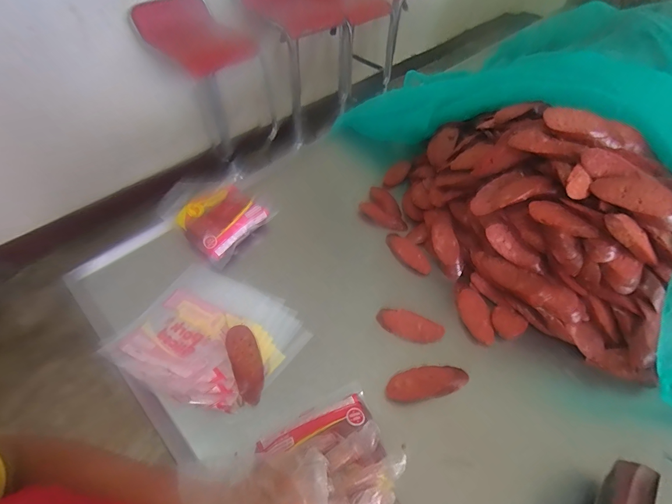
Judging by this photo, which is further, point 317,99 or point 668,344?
point 317,99

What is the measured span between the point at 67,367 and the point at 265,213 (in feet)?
3.830

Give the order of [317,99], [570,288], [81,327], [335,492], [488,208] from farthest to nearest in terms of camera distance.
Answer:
[317,99] > [81,327] > [488,208] > [570,288] > [335,492]

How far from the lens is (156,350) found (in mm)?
441

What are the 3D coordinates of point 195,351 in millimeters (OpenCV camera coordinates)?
(-188, 134, 443)

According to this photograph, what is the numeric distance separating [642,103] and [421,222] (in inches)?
13.37

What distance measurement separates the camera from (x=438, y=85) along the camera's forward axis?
0.757m

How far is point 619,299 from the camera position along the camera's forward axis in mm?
411

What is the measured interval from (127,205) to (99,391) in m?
0.716

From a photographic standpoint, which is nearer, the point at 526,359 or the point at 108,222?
the point at 526,359

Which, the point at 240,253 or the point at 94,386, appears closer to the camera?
the point at 240,253

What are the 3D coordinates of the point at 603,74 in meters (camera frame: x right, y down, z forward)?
(0.416, -0.277, 0.513)

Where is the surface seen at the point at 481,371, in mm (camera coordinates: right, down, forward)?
(196, 160, 444)

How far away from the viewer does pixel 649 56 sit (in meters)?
0.651

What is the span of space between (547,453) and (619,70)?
0.558 m

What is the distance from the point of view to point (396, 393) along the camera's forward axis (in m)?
0.413

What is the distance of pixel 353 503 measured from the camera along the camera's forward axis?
28.9cm

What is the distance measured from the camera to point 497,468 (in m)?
0.376

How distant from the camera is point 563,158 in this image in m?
0.424

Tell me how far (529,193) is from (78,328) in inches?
62.89

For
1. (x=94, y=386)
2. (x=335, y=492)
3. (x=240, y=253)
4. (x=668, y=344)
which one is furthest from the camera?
(x=94, y=386)

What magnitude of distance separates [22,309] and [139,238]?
1.215 metres

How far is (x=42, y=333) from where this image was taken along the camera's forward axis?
129.3cm
